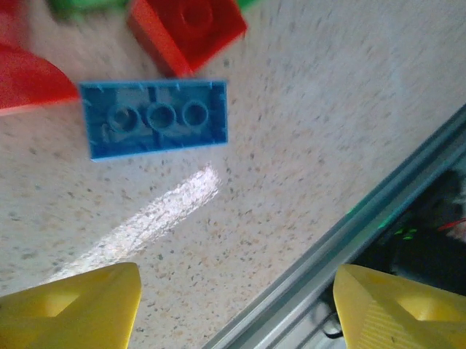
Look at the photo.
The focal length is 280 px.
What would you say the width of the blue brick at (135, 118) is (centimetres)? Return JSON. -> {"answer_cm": 3.0}
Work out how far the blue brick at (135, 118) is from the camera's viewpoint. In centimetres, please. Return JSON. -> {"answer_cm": 12.3}
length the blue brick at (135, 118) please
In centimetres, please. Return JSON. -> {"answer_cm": 6.2}
